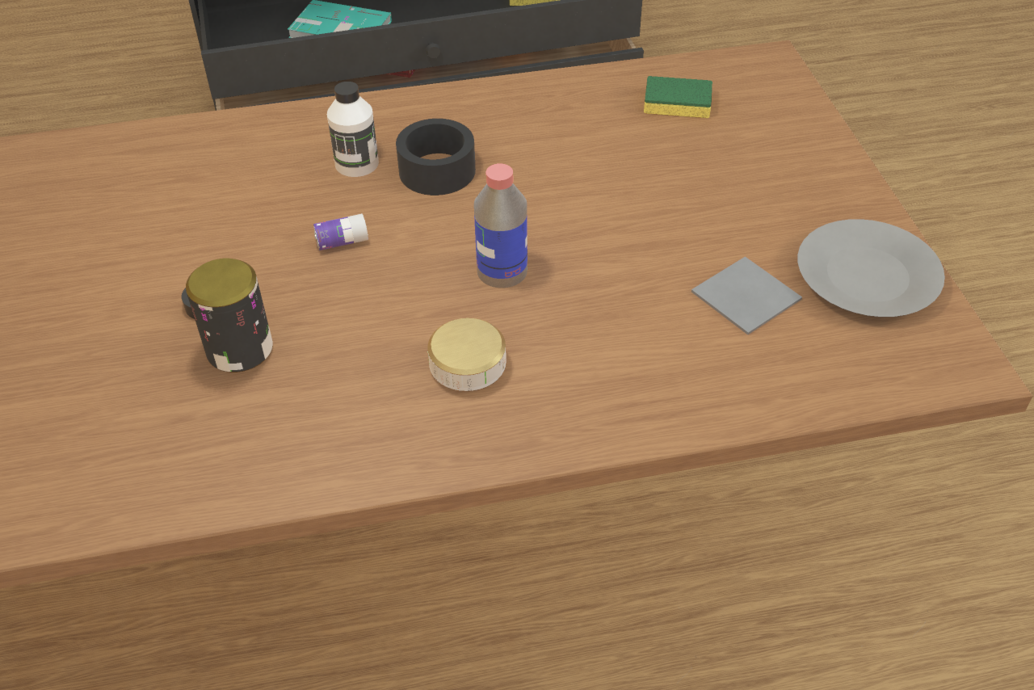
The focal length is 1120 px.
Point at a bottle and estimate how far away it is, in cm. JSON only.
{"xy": [352, 132], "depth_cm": 142.7}
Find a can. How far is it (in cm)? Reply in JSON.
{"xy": [229, 314], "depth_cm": 117.5}
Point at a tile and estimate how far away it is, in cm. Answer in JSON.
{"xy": [746, 295], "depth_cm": 131.2}
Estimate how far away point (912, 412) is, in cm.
119.4
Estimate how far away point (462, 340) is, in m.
1.224
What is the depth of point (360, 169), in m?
1.471
